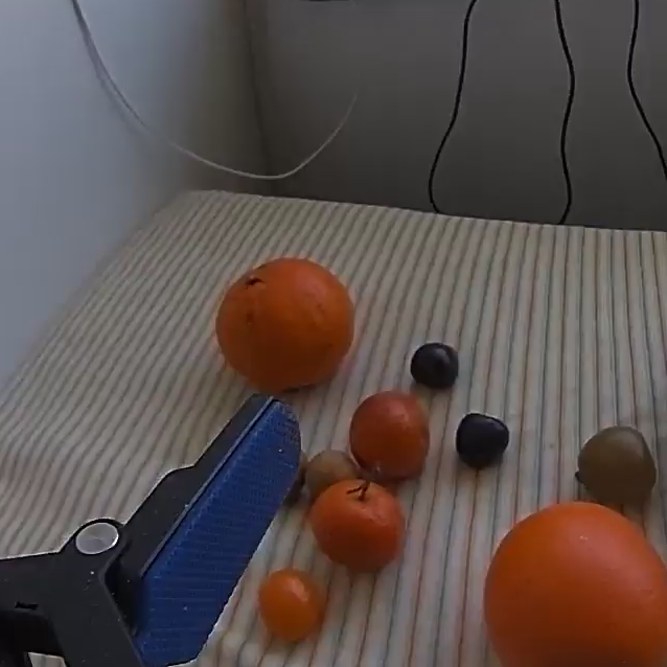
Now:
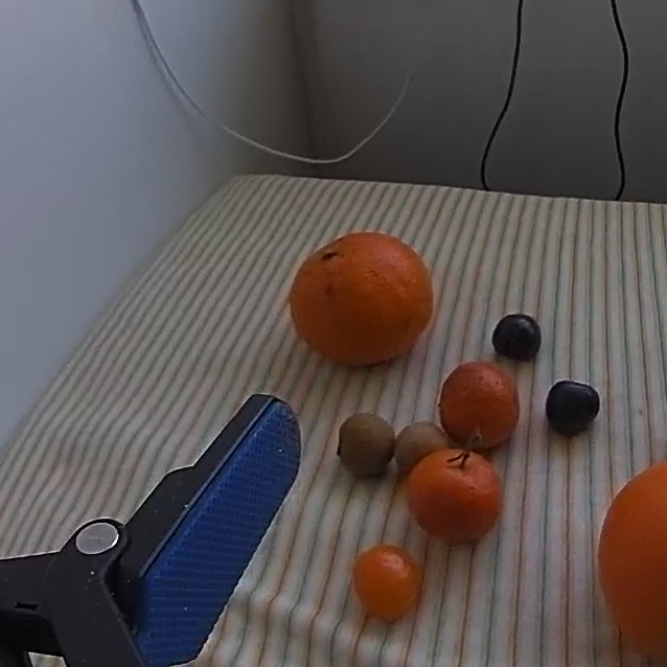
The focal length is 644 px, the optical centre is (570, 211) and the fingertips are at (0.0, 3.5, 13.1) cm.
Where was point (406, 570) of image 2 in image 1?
[307, 595]
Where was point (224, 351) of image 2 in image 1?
[159, 369]
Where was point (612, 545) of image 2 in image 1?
[497, 585]
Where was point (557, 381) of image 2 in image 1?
[469, 413]
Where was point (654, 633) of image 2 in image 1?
out of view
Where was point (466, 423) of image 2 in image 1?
[370, 455]
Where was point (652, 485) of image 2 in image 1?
[539, 533]
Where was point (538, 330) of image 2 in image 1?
[456, 360]
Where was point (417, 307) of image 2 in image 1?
[336, 335]
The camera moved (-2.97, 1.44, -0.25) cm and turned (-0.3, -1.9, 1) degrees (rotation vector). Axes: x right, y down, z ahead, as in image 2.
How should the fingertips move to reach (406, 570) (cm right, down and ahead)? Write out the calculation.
Same point in image 1: (307, 595)
Lens distortion: too large to triangulate
Depth ~ 19.7 cm
Right of the camera ~ -5.8 cm
Down from the camera ~ 12.7 cm
Offset = (right, down, depth) - fingertips = (-5.8, 12.7, 19.7) - (0.0, 3.5, 13.1) = (-5.8, 9.2, 6.6) cm
Between the fingers? no
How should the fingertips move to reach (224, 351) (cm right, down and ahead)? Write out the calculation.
Same point in image 1: (159, 369)
Lens distortion: too large to triangulate
Depth ~ 30.1 cm
Right of the camera ~ -18.4 cm
Down from the camera ~ 7.5 cm
Offset = (right, down, depth) - fingertips = (-18.4, 7.5, 30.1) - (0.0, 3.5, 13.1) = (-18.4, 4.0, 17.0) cm
Between the fingers? no
